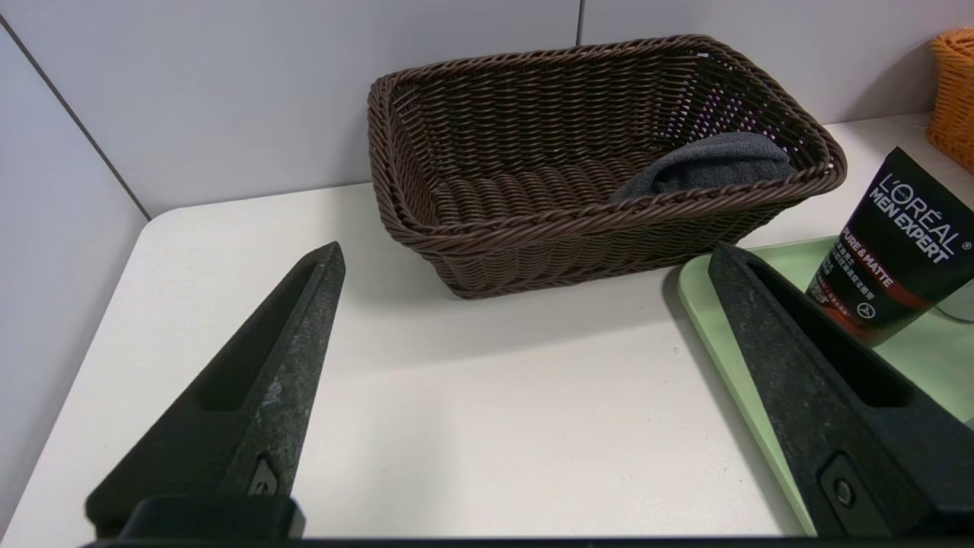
will need to grip the brown basket at (515, 134), how wide is it
A rough figure will do. Reply in plain English.
Something like 19 centimetres.
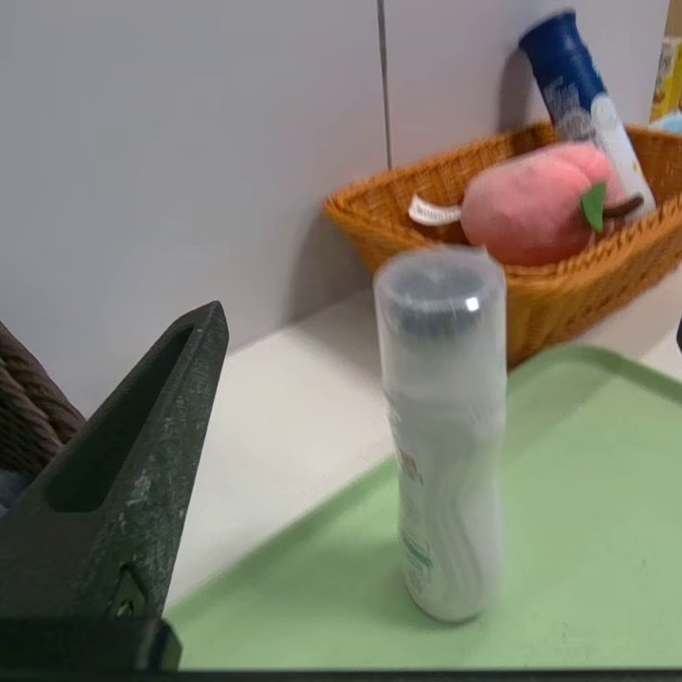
will need to grip the slim white bottle at (439, 285), how wide is it
A rough figure will do. Reply in plain English.
Something like 4 centimetres.
